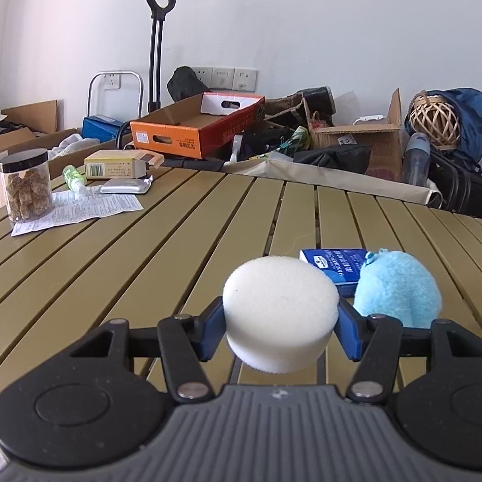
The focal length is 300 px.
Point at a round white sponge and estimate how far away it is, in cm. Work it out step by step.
Position in the image: (279, 311)
Opposite edges: (224, 314), (338, 314)
Span in pixels = 338 - 224 = 114 px
Physical span ≈ 4.9 cm
Distance from the camera = focal length * physical span / span in pixels = 300 * 4.9 / 114 = 12.9 cm
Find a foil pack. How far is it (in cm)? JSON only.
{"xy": [124, 187], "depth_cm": 44.5}
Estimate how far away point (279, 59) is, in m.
0.974
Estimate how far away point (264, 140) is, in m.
0.698
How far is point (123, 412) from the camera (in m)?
0.047
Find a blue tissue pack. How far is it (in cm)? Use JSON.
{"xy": [333, 265], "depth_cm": 27.6}
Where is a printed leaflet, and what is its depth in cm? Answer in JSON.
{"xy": [80, 209], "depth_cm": 37.0}
